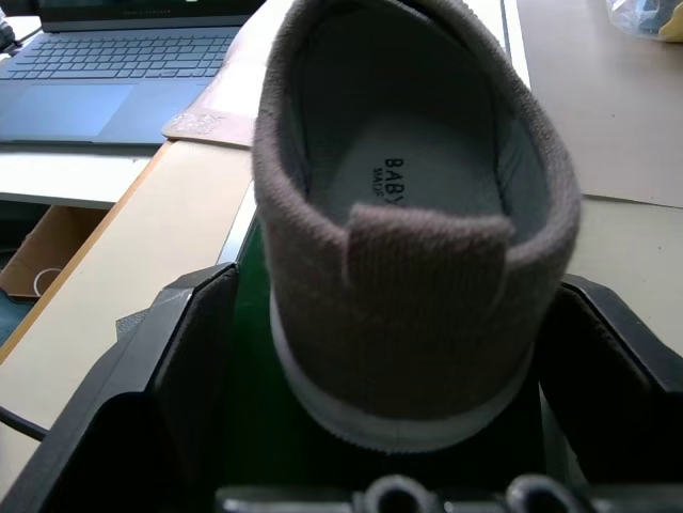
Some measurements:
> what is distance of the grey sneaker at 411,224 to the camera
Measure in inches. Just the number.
2.1
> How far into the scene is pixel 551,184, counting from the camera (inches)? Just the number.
2.6
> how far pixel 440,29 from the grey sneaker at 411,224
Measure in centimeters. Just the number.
5.6
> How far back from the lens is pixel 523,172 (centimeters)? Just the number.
7.7
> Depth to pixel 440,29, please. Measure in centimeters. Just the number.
8.6
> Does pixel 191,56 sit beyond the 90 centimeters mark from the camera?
no
